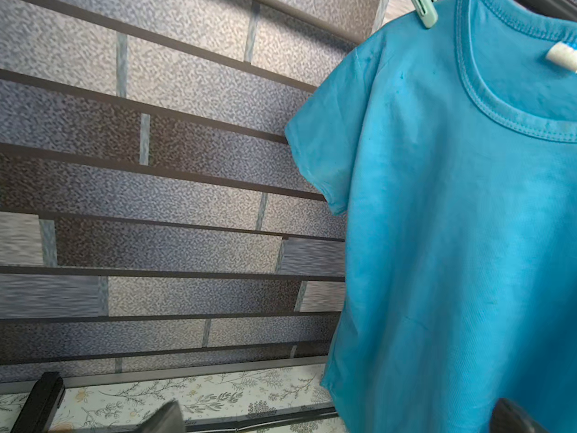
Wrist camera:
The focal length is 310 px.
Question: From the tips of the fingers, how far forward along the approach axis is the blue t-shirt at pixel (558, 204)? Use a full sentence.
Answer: The forward offset of the blue t-shirt from the gripper's fingertips along the gripper's pointing direction is 16.5 centimeters.

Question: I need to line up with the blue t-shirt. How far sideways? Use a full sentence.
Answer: Relative to the jaws, the side-to-side position of the blue t-shirt is 17.5 centimeters to the right.

